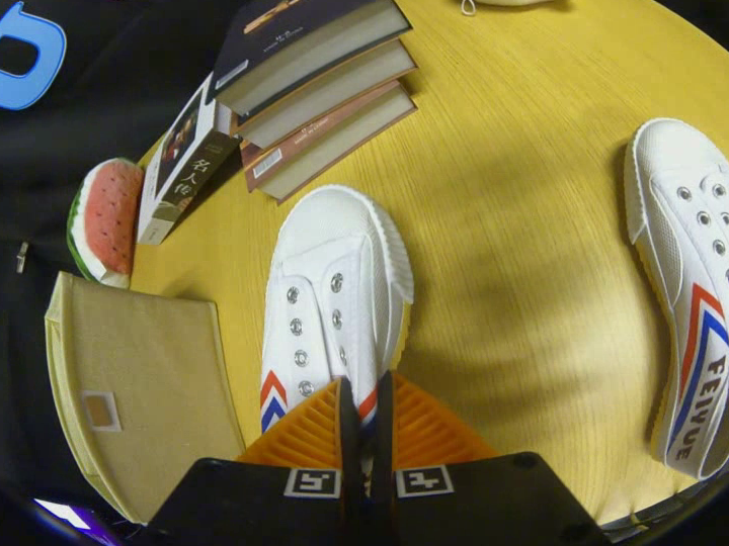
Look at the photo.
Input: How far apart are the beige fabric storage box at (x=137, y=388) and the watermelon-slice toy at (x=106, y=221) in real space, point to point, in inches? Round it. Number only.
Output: 17
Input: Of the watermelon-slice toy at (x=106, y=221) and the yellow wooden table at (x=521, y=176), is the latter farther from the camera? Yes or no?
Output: no
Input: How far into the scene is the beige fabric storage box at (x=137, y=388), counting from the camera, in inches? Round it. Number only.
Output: 8
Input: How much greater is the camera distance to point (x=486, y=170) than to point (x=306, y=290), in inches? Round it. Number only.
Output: 2
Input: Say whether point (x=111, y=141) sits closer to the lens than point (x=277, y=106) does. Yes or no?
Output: no
